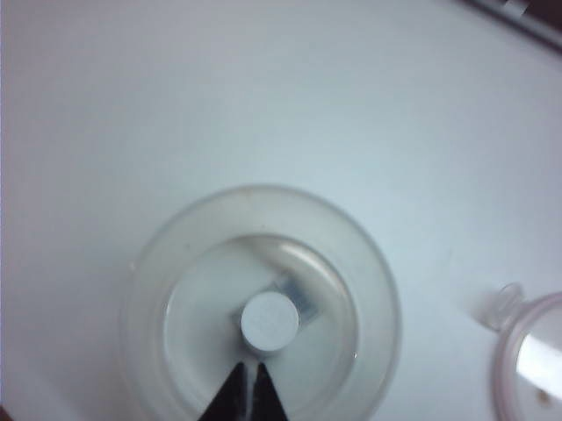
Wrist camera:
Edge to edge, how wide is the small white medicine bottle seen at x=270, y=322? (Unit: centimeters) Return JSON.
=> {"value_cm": 3.4}
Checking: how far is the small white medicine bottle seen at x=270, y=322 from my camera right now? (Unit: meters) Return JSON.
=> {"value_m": 0.220}
